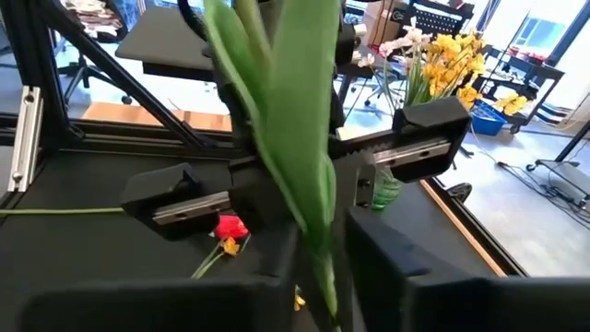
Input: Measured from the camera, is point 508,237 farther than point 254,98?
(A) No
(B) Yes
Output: B
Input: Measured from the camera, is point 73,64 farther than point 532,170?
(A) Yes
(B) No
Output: B
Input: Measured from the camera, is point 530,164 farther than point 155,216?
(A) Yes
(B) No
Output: A
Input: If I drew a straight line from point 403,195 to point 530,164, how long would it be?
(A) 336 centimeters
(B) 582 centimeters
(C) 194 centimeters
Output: A
